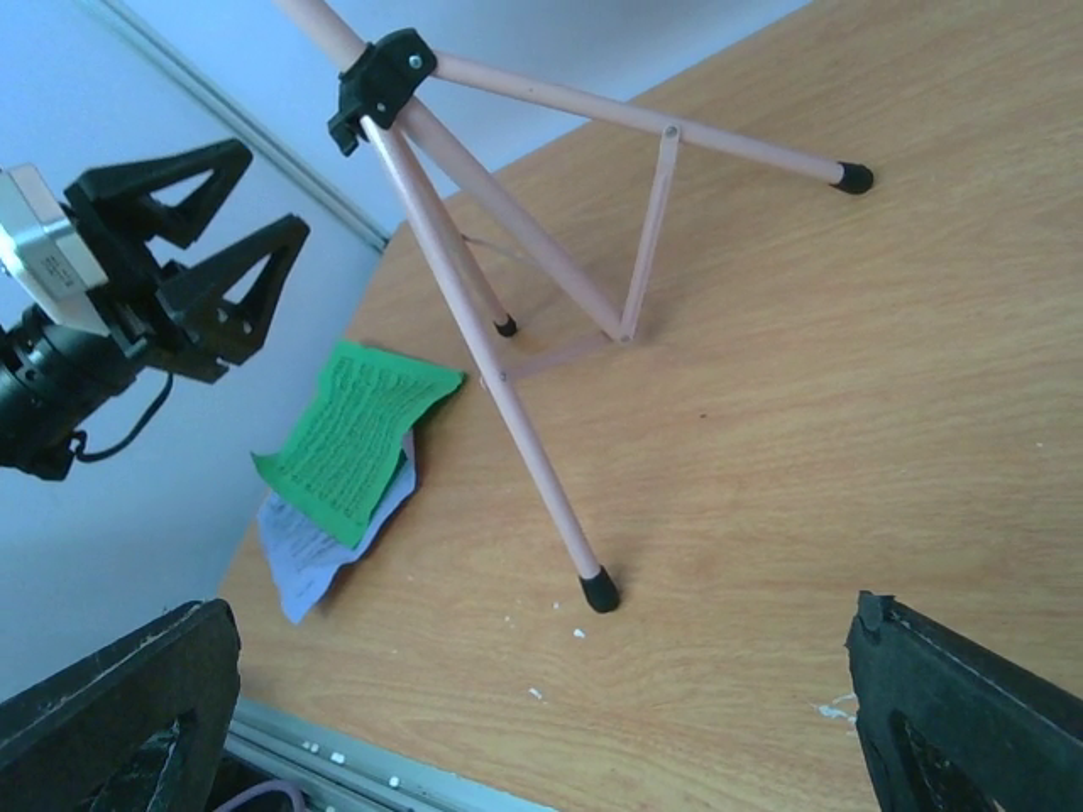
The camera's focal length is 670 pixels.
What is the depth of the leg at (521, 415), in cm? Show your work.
Real size ≈ 30.0 cm
Endpoints: (386, 130), (613, 608)
Size in the image = √((613 − 386)² + (608 − 130)²) = 529 px
Depth = focal length × real size ÷ size in the image = 670 × 30.0 ÷ 529 = 38.0 cm
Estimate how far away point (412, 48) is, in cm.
33.9
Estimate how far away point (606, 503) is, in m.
0.458
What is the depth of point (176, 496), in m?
0.835
